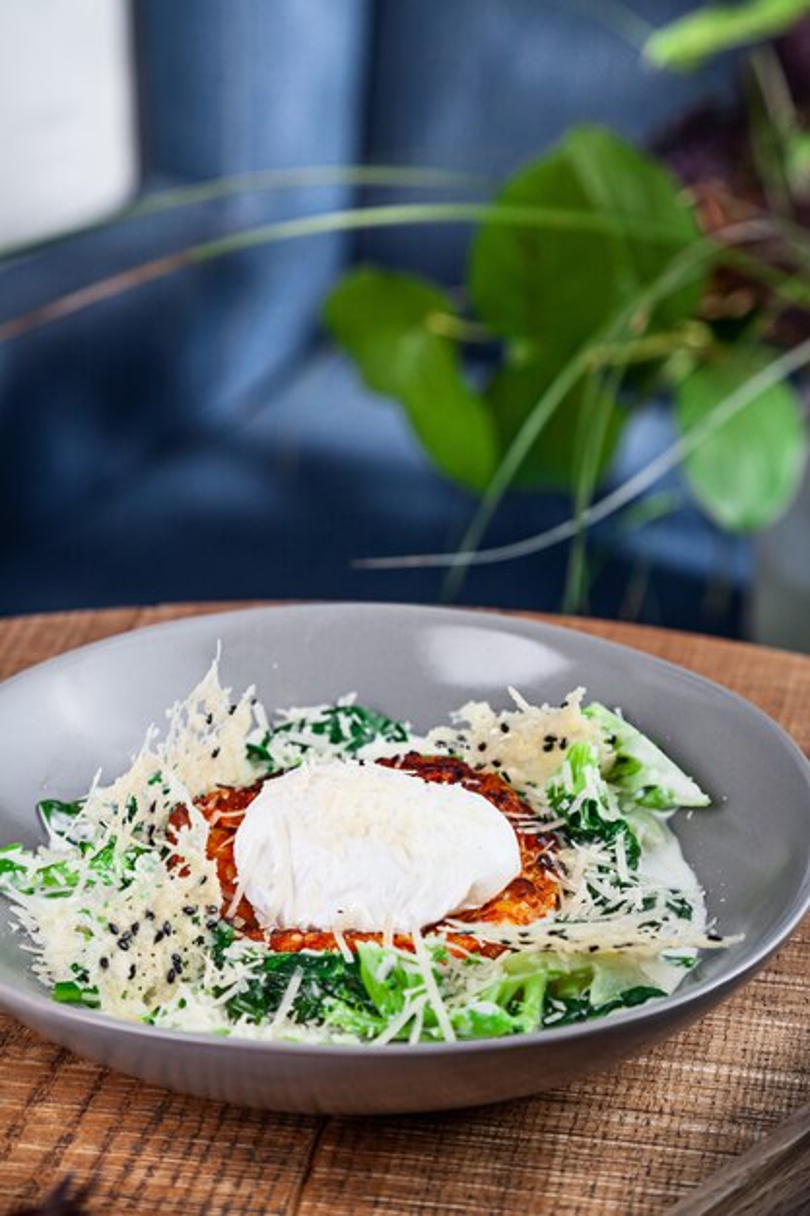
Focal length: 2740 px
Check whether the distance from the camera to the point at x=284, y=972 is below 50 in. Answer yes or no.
yes
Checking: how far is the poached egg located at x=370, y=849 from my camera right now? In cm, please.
66.9 cm
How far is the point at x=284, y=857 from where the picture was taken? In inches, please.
26.2 in
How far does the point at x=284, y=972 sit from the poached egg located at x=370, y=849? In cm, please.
4.6 cm
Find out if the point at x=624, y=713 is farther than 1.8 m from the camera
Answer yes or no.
no
